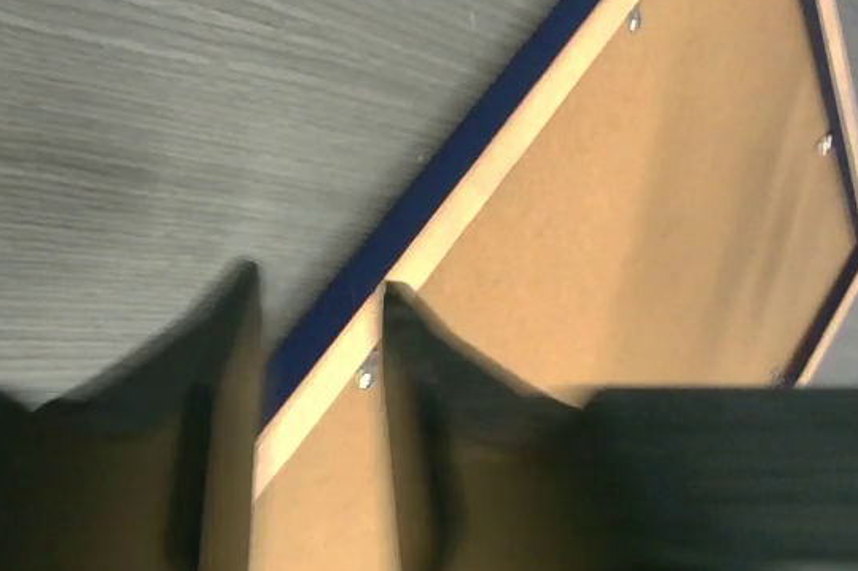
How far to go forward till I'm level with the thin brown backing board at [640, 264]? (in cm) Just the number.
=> 10.4
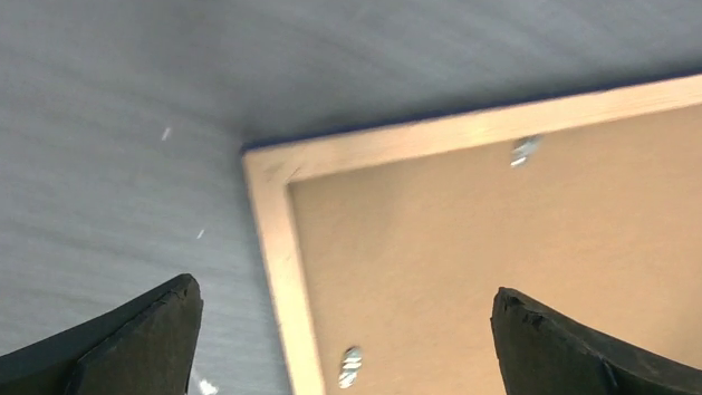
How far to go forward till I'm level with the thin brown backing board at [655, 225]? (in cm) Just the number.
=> 10.6
